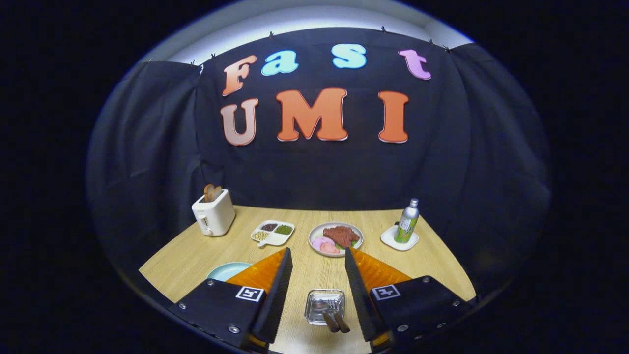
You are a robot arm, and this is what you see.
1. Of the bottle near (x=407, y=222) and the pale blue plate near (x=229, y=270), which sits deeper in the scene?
the bottle
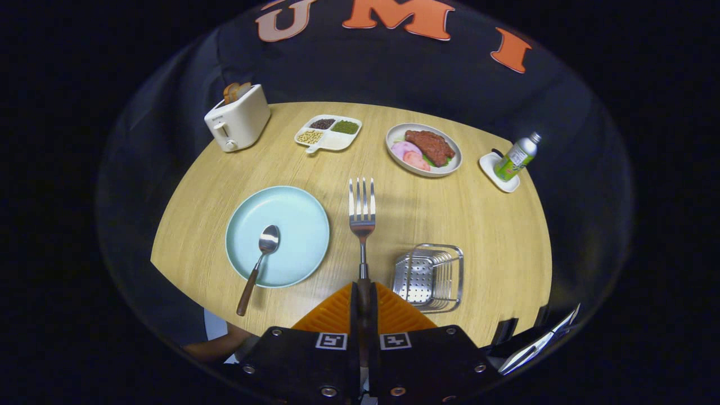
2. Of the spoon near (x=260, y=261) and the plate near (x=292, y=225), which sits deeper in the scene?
the plate
